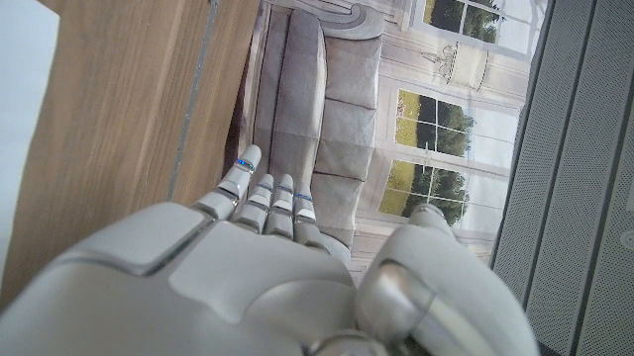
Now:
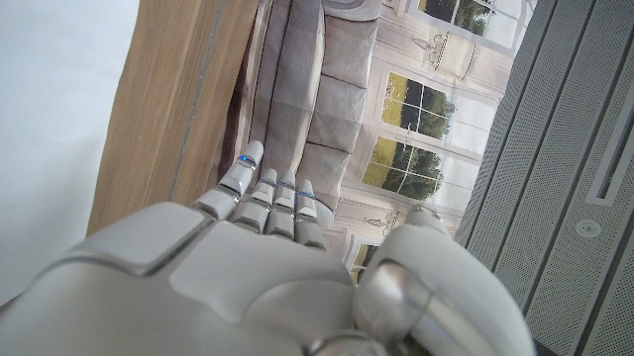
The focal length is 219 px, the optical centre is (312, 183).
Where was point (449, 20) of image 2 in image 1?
[457, 30]
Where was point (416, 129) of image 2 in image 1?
[434, 147]
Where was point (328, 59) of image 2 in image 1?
[331, 82]
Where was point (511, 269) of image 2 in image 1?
[550, 290]
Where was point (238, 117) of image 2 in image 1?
[236, 152]
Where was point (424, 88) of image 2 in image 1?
[438, 103]
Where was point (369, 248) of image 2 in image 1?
hidden
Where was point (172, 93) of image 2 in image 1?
[144, 142]
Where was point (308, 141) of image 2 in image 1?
[316, 171]
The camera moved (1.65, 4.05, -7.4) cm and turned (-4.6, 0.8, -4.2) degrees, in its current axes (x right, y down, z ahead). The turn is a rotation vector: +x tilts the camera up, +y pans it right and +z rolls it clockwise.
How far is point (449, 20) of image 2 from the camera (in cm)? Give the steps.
In image 1: (457, 30)
Lens distortion: small, but non-square pixels can throw off triangulation
Depth ≈ 68.0 cm
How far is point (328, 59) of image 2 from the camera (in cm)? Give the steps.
In image 1: (331, 82)
Lens distortion: small, but non-square pixels can throw off triangulation
Depth ≈ 62.7 cm
